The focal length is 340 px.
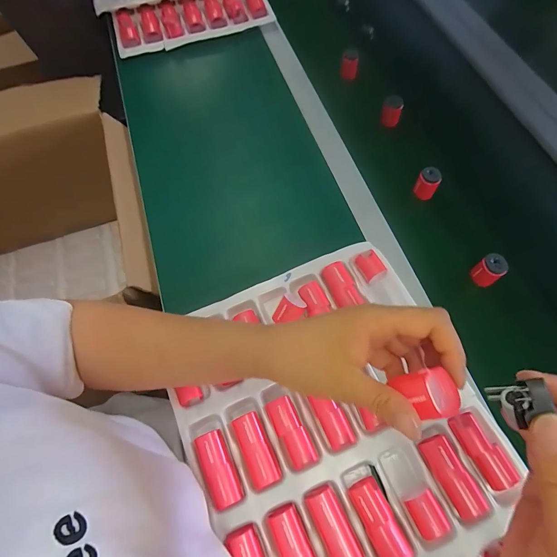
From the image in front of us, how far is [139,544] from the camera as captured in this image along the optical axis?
0.681 feet

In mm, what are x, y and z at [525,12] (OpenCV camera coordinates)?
(791, -850, 1096)

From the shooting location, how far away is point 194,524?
273 mm

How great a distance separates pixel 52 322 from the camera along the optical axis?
298 millimetres

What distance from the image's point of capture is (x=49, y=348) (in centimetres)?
28.6

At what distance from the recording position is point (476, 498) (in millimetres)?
330

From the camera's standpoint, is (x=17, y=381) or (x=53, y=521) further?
(x=17, y=381)

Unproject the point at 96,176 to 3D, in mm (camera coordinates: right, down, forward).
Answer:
(-369, -208, 698)

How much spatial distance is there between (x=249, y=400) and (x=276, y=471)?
0.270ft

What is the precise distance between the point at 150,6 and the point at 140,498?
83.9 centimetres

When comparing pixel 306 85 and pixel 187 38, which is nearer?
pixel 187 38

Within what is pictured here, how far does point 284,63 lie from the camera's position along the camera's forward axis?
790mm

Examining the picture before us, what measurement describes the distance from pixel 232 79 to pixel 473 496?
32.33 inches

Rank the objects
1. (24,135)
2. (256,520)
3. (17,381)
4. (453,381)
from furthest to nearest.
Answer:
(24,135) → (256,520) → (17,381) → (453,381)

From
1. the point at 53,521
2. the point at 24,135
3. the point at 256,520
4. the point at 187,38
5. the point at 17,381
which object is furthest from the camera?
the point at 187,38

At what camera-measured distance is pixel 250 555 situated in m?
0.322

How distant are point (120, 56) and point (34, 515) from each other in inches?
29.52

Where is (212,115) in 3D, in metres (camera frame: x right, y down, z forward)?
(-0.163, -0.402, 0.847)

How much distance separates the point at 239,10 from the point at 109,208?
1.617 feet

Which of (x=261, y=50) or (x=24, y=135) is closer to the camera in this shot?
(x=24, y=135)

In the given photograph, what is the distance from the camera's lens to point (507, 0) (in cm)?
110.0

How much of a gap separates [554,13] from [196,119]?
3.759 ft

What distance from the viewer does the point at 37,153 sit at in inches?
25.18
